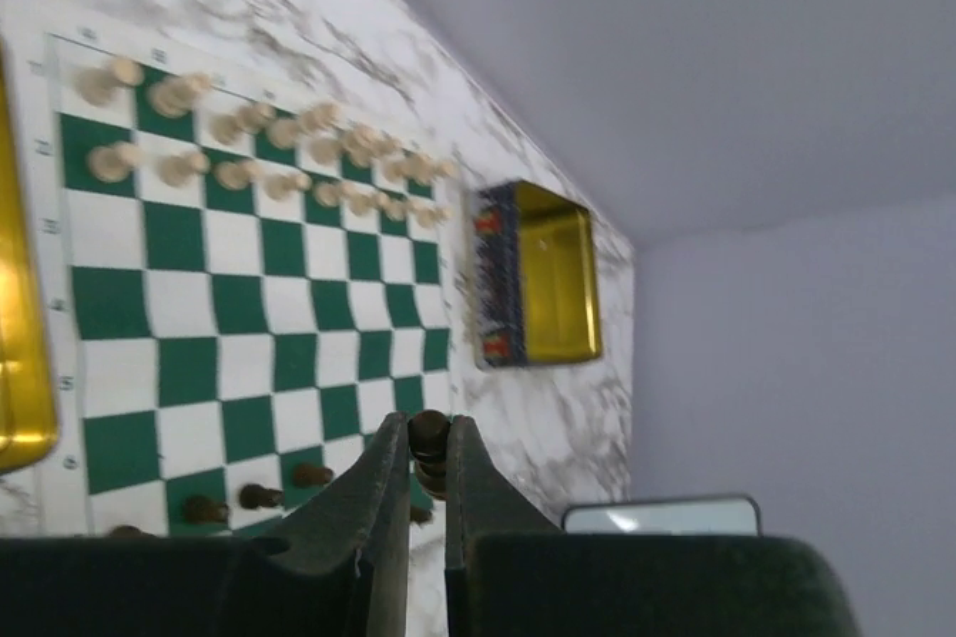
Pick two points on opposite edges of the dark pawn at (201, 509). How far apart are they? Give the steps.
Real size ≈ 2.3 cm
Opposite edges: (183, 509), (228, 509)
Apparent size = 228 − 183 = 45 px
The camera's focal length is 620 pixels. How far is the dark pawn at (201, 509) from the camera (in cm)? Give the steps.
Depth = focal length × real size / apparent size = 620 × 2.3 / 45 = 31.7 cm
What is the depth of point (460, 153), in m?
0.576
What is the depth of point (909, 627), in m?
0.680
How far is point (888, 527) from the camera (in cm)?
71.2
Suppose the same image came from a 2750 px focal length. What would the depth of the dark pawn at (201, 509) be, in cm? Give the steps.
Depth = focal length × real size / apparent size = 2750 × 2.3 / 45 = 140.6 cm
